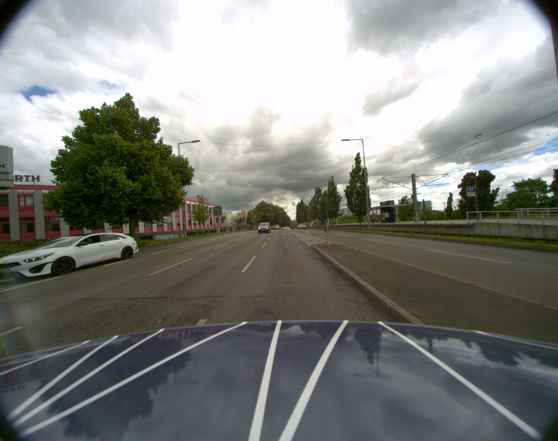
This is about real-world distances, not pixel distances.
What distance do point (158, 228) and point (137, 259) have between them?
94.9 ft

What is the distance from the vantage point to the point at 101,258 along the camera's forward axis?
820cm

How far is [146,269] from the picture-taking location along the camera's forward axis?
769 centimetres

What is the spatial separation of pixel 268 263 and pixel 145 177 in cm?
1216

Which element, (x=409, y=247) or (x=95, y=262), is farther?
(x=409, y=247)

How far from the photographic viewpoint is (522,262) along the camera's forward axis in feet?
21.7

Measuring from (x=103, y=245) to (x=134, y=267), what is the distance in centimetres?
180

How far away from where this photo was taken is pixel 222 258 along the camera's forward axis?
31.2ft

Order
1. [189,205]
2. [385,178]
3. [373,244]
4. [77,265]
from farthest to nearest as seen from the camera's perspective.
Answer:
[189,205] → [385,178] → [373,244] → [77,265]

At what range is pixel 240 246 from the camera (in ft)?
45.6

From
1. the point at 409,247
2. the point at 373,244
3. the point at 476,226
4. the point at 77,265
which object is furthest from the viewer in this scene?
the point at 476,226

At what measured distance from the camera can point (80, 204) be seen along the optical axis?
12.9 metres

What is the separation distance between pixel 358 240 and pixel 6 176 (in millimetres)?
27887

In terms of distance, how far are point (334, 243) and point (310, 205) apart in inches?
1614

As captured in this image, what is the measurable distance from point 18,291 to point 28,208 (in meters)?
31.3

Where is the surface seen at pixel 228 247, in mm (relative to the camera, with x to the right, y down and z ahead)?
(-3660, 1758, 13828)

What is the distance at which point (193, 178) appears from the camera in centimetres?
1827

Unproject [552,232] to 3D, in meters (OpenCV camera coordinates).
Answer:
(16.94, 0.58, 12.19)

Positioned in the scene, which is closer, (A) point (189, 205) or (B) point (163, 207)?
(B) point (163, 207)

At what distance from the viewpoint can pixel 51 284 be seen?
616cm

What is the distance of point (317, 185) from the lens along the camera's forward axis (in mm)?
48596

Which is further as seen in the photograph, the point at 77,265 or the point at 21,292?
the point at 77,265

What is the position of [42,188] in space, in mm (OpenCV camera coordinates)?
(-30894, -4414, 25531)
